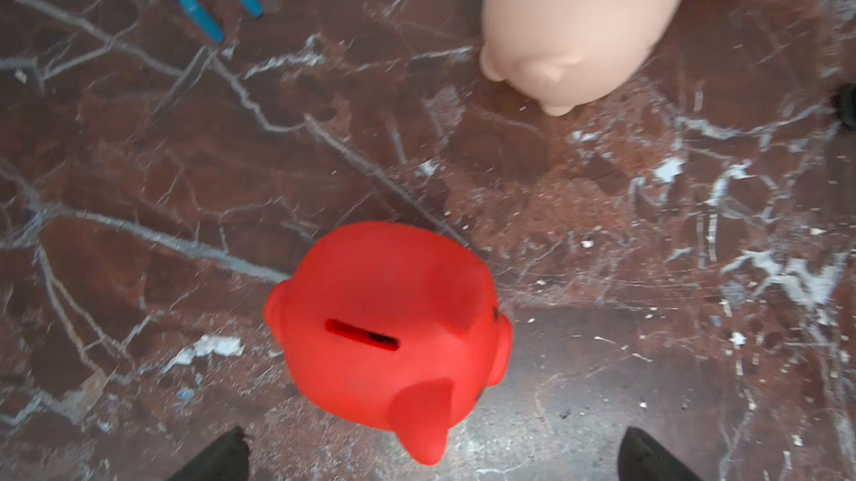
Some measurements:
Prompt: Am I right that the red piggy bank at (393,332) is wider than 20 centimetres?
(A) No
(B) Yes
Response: A

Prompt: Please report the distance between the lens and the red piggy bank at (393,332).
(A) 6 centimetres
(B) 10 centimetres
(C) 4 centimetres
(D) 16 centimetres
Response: D

